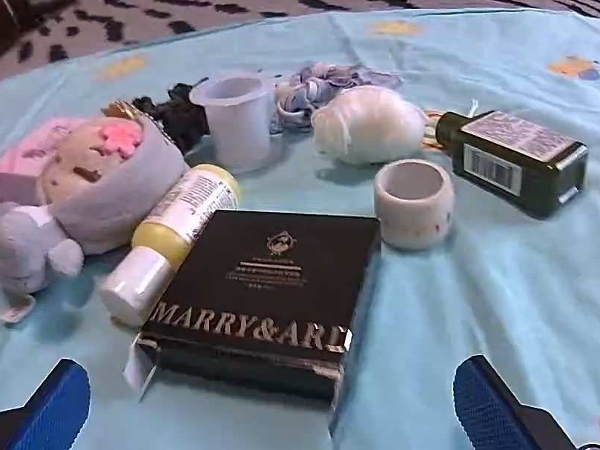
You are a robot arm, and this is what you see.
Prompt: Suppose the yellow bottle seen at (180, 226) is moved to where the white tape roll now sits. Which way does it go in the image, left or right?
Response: Right

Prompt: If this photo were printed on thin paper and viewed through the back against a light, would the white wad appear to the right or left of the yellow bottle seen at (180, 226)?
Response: Left

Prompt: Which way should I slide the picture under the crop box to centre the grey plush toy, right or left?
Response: Right

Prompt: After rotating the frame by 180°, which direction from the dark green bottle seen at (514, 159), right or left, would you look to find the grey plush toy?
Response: Right

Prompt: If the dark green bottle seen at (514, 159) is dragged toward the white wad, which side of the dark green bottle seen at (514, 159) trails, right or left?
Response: Right

